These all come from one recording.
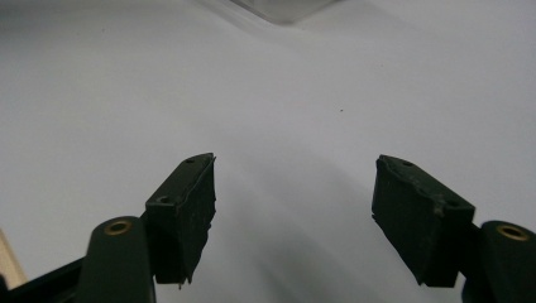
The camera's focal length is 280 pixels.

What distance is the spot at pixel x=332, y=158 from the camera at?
About 16.3 cm.

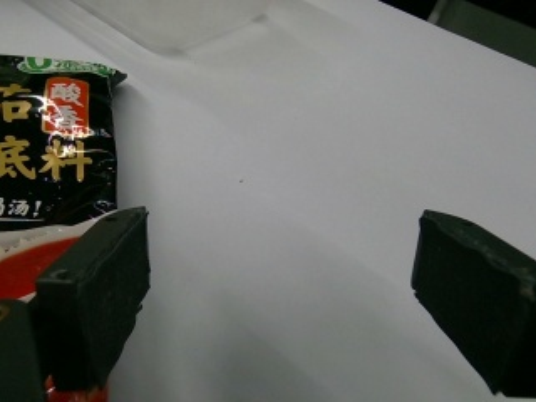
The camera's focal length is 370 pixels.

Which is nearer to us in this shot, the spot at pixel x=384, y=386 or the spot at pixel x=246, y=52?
The spot at pixel x=384, y=386.

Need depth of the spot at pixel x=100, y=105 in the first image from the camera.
About 18.8 cm.

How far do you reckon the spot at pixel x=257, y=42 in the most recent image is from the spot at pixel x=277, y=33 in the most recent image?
About 2.9 cm.

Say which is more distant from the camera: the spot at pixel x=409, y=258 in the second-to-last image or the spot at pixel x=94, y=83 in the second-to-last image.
The spot at pixel x=94, y=83 in the second-to-last image.

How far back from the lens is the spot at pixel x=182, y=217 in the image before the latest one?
About 7.0 cm.

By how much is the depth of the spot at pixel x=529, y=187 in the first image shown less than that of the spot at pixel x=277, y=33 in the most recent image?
14.9 cm.

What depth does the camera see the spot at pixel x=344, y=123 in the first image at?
About 18.1 cm.

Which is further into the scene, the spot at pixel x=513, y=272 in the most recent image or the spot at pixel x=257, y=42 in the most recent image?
The spot at pixel x=257, y=42 in the most recent image.

